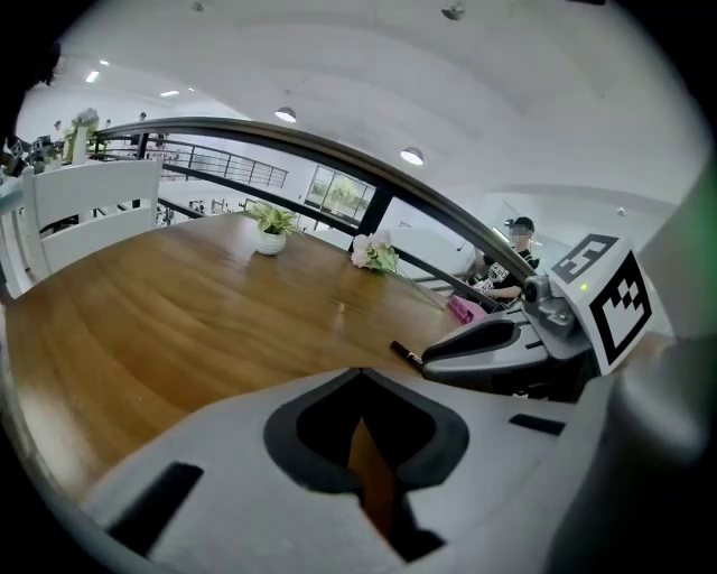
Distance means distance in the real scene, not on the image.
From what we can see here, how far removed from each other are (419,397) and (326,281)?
248mm

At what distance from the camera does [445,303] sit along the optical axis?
487 millimetres

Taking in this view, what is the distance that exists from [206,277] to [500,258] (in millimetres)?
840

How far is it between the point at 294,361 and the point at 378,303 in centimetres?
19.3

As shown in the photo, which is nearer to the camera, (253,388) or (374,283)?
(253,388)

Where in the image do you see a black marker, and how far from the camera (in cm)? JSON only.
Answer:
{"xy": [404, 355], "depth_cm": 21.1}

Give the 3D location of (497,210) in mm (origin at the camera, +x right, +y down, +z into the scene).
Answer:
(2649, -1421, 2482)

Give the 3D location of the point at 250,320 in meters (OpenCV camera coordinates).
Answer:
(-0.112, 0.037, 0.157)

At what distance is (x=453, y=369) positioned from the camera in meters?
0.11

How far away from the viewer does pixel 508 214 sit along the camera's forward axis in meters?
2.52

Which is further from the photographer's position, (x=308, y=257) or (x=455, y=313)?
(x=455, y=313)

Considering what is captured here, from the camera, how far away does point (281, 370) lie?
0.13 meters

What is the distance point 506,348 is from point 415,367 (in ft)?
0.41

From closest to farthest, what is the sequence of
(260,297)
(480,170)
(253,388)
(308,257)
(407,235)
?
(253,388) → (260,297) → (308,257) → (407,235) → (480,170)

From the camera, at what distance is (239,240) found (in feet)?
0.91

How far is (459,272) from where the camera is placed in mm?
2118

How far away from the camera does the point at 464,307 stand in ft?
1.48

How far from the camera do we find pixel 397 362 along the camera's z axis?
0.646 ft

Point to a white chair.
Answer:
[90, 213]

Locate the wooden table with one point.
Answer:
(168,326)
